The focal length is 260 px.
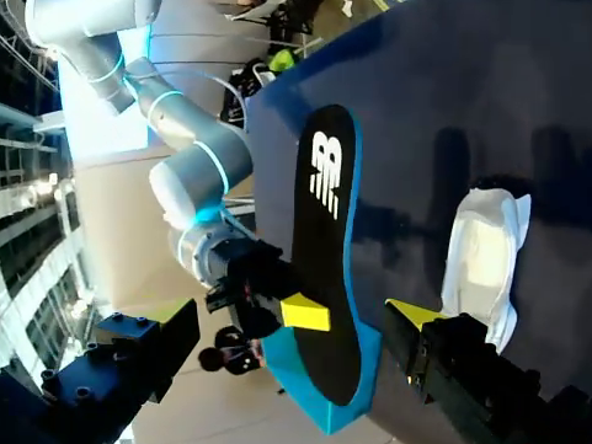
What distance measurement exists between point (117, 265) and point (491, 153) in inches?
105.07

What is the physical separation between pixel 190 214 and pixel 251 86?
1.369 m

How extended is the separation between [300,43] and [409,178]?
1.922 meters

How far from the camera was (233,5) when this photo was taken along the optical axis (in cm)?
135.8

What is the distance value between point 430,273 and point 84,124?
197.1 centimetres

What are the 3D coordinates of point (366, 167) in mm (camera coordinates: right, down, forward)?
(136, -104, 485)

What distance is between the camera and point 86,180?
1.637 metres

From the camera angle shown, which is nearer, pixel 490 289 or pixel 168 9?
pixel 490 289

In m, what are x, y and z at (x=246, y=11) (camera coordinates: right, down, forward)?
(-0.343, -1.467, 1.362)

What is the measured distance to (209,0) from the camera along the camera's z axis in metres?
1.369

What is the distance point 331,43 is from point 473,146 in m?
0.394

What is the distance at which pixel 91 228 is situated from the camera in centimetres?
179.8

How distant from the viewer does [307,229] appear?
19.8 cm

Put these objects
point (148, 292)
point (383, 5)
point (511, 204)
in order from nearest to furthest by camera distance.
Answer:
point (511, 204) → point (383, 5) → point (148, 292)

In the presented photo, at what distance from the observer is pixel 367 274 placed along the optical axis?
0.532m

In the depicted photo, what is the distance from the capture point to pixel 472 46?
0.239 meters

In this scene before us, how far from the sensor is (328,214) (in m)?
0.177

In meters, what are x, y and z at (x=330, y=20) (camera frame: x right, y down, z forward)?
(0.251, -1.411, 1.418)

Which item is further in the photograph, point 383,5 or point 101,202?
point 101,202

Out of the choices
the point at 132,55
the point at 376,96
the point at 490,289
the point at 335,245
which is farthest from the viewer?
the point at 132,55

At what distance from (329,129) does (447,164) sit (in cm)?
26.3

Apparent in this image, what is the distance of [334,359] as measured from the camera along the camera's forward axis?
0.196 metres

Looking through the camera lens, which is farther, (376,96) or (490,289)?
(376,96)
